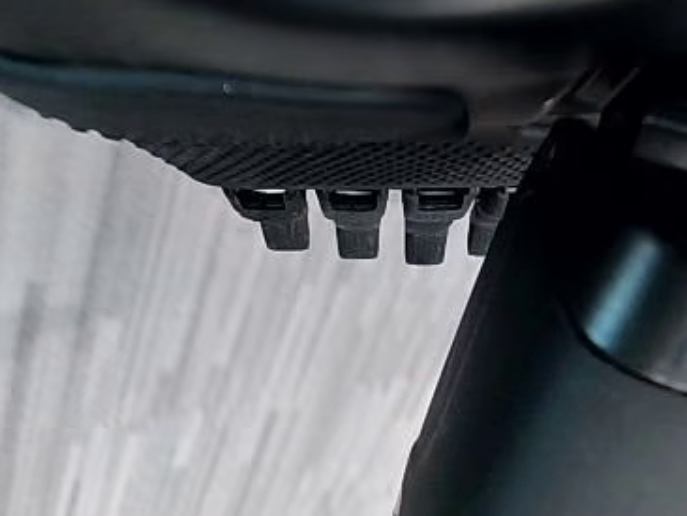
Camera-to-point at (321,276) range?
A: 164.1 centimetres
B: 77.4 centimetres
C: 53.2 centimetres
D: 112.7 centimetres
D: 112.7 centimetres
Say whether the point at (89,306) is located less than 100 centimetres from the camera that shot this.
A: Yes
B: No
A: Yes
which one closer to camera, the point at (79,214) or the point at (244,329)?
A: the point at (244,329)
B: the point at (79,214)
B: the point at (79,214)
